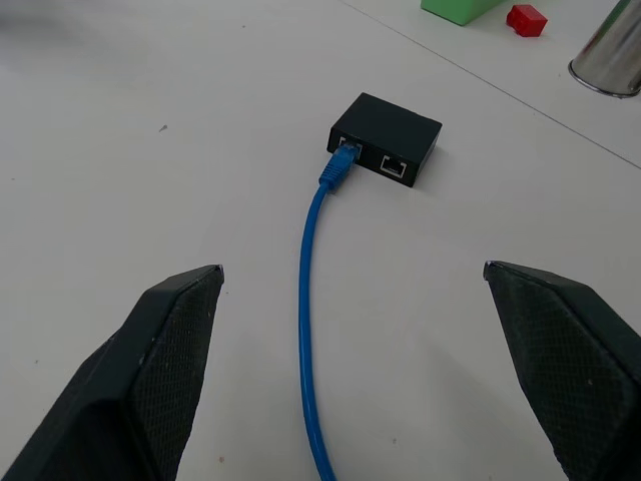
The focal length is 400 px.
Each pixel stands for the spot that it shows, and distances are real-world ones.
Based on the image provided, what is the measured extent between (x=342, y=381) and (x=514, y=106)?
0.860 feet

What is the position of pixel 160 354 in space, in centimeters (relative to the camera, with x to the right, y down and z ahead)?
(-2.5, 1.9, 6.5)

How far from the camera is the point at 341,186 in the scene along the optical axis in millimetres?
221

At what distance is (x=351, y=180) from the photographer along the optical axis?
22.6 centimetres

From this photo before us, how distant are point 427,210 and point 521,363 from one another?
0.464 feet

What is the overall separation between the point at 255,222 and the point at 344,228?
4.5cm

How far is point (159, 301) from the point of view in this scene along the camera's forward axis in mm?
74

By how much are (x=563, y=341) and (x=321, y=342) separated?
10.1 cm

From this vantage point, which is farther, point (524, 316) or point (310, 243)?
point (310, 243)

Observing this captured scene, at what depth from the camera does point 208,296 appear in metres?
0.09

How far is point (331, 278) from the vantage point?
0.598 feet

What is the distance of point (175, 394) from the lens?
7.0cm

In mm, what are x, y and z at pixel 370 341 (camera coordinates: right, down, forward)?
(23, 42, 163)

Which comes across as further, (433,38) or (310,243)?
(433,38)

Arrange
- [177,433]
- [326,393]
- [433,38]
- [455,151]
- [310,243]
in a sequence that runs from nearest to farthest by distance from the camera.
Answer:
[177,433], [326,393], [310,243], [455,151], [433,38]

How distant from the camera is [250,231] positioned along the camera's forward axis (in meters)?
0.20

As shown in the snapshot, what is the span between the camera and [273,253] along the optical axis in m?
0.19
